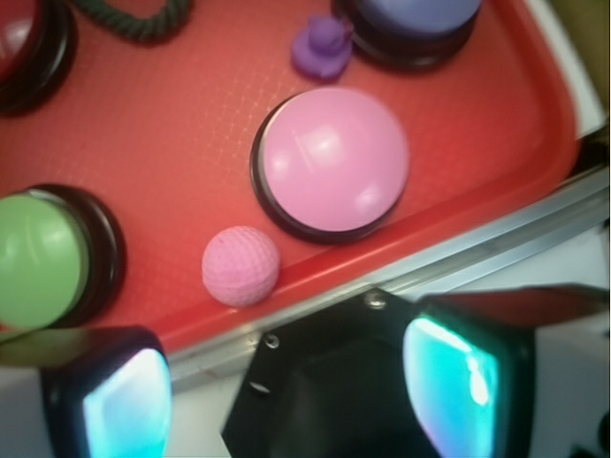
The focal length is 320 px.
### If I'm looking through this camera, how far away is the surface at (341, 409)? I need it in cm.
Around 16.2 cm.

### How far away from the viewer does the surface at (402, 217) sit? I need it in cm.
It's about 18.3 cm away.

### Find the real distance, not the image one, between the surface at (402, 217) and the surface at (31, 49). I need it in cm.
Roughly 23.0 cm in a straight line.

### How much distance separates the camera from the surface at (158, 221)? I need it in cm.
It's roughly 18.3 cm from the lens.

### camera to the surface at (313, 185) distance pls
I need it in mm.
It's about 151 mm away.

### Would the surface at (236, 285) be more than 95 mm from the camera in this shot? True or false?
True

